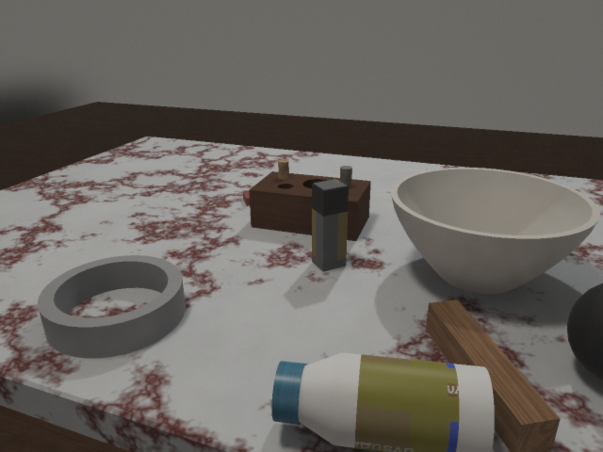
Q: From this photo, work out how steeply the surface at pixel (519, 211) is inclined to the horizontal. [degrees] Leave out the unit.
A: 58
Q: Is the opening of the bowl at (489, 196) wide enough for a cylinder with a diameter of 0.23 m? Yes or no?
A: No.
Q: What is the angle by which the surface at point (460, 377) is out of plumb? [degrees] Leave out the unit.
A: 87
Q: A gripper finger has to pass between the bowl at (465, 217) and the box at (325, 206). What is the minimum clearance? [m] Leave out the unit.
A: 0.03
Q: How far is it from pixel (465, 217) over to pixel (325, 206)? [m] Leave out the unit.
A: 0.14
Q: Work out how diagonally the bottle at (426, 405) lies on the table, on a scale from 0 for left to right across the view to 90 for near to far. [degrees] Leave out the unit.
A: 10
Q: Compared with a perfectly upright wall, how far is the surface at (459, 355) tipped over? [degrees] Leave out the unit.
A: 0
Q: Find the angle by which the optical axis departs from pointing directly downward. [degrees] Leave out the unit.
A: 66
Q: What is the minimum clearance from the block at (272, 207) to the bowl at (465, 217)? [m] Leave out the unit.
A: 0.04
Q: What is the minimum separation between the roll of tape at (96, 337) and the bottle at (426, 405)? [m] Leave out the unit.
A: 0.10
